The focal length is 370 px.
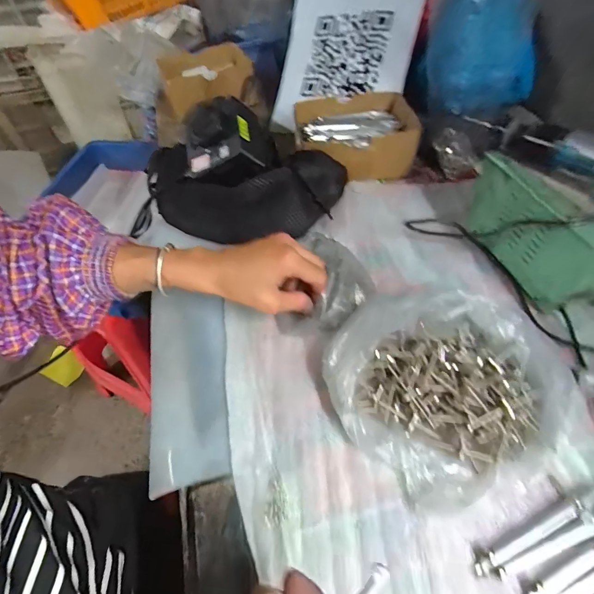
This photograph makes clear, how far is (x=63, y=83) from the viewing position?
100.4cm

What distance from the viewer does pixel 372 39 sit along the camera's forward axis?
22.73 inches

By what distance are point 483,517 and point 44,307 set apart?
0.40 m

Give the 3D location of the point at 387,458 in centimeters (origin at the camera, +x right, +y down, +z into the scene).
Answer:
(7.2, 12.8, 29.3)

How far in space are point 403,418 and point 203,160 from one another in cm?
34.3

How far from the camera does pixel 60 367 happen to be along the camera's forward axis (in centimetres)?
109.9

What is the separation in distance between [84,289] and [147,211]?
0.21m

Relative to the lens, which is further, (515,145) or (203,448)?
(515,145)

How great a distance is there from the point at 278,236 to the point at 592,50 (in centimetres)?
52.3

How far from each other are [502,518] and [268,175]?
0.40m

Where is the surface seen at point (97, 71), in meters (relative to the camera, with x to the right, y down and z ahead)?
(-0.536, -0.607, 0.996)

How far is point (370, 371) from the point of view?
33.8 centimetres

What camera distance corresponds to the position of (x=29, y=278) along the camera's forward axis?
1.050 feet

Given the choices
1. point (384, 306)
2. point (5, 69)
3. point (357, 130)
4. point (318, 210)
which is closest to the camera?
point (384, 306)

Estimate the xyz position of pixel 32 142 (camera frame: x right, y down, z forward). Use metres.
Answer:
(-1.097, -0.639, 1.537)

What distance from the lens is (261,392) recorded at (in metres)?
0.35

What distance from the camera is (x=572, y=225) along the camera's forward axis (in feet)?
1.05

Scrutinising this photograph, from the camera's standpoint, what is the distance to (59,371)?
109.5 centimetres

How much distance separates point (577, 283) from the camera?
34.9cm

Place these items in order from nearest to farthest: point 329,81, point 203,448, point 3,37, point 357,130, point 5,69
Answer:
point 203,448
point 357,130
point 329,81
point 3,37
point 5,69

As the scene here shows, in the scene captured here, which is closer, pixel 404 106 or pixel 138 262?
pixel 138 262

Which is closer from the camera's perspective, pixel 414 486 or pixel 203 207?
pixel 414 486
